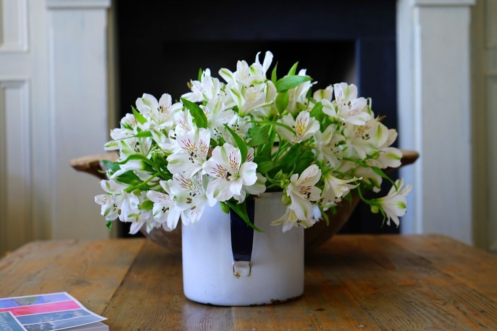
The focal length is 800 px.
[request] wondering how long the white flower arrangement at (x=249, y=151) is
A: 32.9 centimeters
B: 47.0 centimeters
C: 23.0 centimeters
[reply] A: 32.9 centimeters
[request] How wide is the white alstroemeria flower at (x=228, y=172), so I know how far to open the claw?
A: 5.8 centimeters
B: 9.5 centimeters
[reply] A: 5.8 centimeters
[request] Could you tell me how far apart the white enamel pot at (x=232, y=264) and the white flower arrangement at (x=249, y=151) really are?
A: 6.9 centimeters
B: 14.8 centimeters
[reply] B: 14.8 centimeters
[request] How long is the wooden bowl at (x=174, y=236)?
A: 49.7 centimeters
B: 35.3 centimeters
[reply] A: 49.7 centimeters
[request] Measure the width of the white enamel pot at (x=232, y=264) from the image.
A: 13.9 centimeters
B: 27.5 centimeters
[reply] A: 13.9 centimeters
